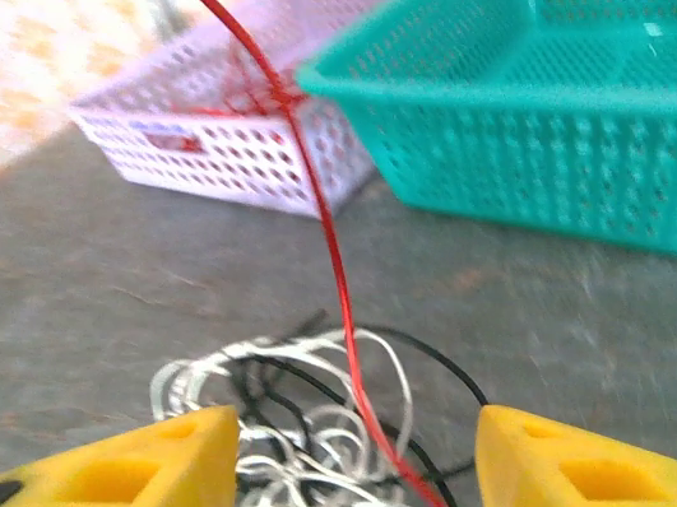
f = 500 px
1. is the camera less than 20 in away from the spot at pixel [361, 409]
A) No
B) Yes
B
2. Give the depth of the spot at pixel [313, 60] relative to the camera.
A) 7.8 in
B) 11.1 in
B
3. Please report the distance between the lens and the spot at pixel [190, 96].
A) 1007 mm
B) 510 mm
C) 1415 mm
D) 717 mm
B
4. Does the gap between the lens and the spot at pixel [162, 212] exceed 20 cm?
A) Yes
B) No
A
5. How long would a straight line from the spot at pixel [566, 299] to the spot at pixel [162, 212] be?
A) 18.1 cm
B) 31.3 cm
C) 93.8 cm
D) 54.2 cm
B
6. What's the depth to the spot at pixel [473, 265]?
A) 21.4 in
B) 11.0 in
B
